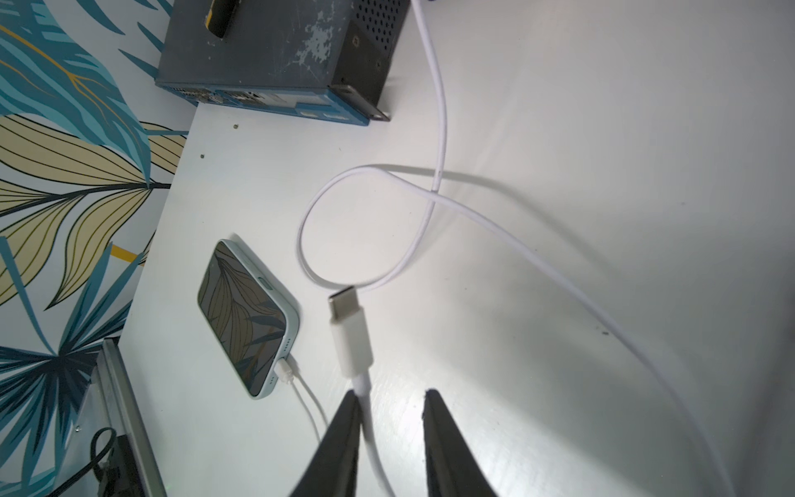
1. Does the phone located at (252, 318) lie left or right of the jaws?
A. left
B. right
A
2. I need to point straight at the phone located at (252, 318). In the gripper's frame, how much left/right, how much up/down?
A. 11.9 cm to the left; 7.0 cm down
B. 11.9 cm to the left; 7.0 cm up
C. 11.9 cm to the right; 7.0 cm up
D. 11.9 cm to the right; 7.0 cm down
A
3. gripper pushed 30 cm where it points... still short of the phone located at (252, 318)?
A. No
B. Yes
A
